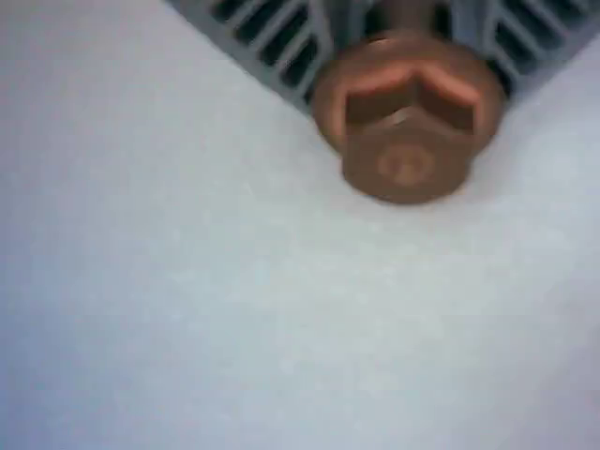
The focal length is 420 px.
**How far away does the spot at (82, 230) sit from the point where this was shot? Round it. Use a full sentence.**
Looking through the camera, the spot at (82, 230) is about 13 cm away.

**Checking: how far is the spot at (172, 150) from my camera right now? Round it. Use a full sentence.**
In camera coordinates, the spot at (172, 150) has a depth of 12 cm.

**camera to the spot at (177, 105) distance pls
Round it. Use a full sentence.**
The camera's distance to the spot at (177, 105) comes out to 12 cm.

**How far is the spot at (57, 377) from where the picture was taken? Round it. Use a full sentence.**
The distance from the camera to the spot at (57, 377) is 15 cm.

